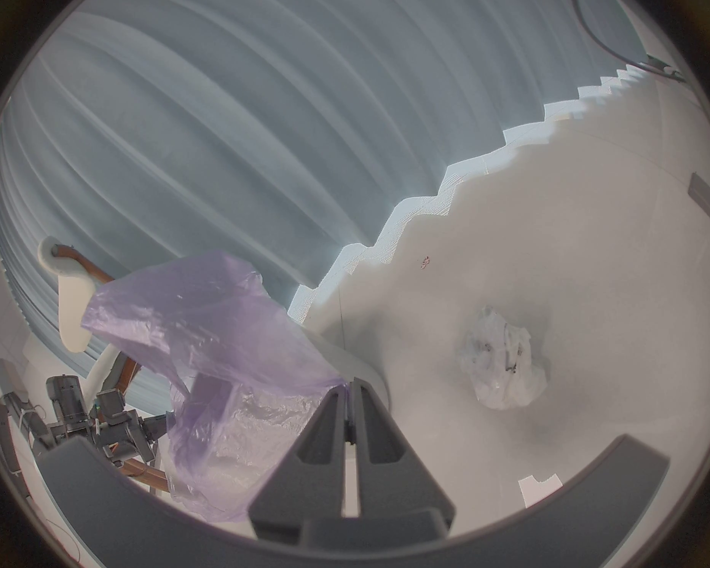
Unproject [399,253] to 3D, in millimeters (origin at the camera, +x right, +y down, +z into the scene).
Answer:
(107, -74, 473)

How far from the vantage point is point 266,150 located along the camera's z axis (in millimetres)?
359

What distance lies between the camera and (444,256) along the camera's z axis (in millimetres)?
366

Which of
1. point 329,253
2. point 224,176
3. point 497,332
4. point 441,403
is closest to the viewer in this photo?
point 497,332

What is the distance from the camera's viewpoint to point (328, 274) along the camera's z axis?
1.938ft

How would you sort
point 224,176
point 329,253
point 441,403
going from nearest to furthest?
point 441,403 < point 224,176 < point 329,253

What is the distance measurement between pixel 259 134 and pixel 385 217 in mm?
366

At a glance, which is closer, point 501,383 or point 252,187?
point 501,383

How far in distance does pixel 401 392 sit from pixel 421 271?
232 mm

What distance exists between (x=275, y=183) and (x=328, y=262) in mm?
265

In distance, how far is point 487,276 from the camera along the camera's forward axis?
0.903ft

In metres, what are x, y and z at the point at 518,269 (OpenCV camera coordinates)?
(0.242, -0.022, 0.241)

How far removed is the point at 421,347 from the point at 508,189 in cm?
36.8

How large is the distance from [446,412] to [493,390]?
0.231ft

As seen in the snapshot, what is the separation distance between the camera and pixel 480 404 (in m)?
0.188

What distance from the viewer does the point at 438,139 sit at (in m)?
0.376

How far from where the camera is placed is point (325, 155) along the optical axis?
39.6 centimetres

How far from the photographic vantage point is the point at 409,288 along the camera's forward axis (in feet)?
1.285

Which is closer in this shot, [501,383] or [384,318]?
[501,383]

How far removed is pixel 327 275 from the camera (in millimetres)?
591

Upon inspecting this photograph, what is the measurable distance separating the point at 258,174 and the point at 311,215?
0.580ft

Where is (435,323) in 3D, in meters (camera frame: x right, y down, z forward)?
(0.133, 0.064, 0.309)
